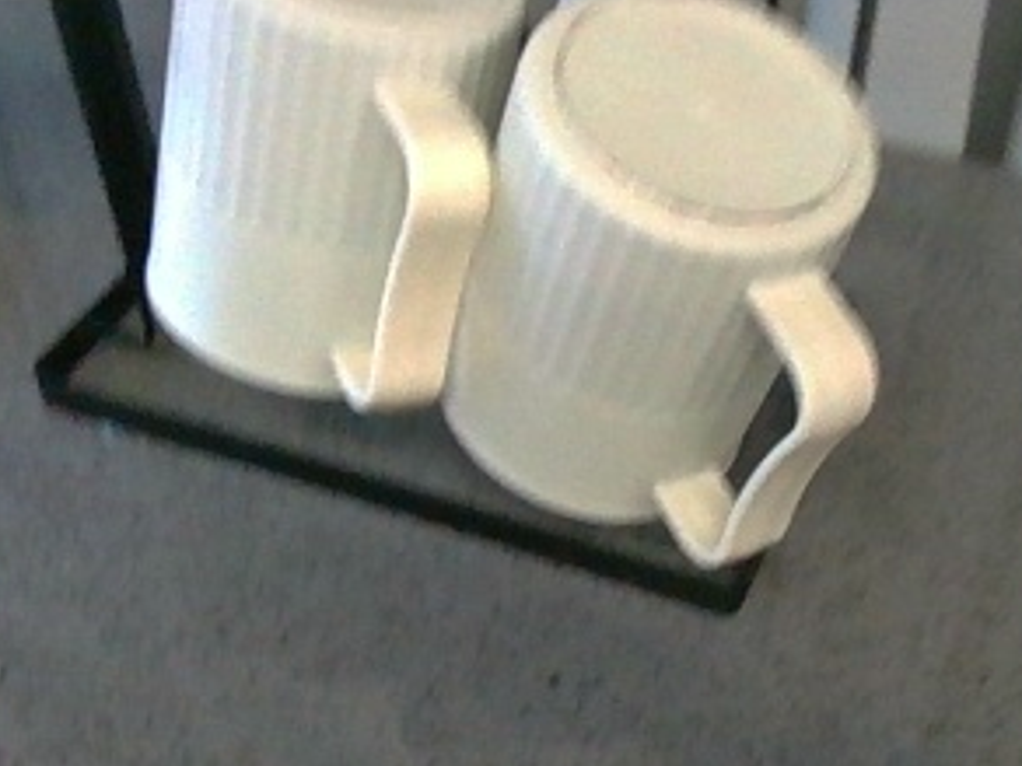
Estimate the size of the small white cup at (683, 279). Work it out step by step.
Physical span ≈ 12.1 cm
Opposite edges: (630, 519), (746, 4)
Span in pixels = √((746 - 630)² + (519 - 4)²) = 528 px
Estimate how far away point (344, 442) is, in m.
0.425
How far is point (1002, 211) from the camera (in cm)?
53.2
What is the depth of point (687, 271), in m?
0.271
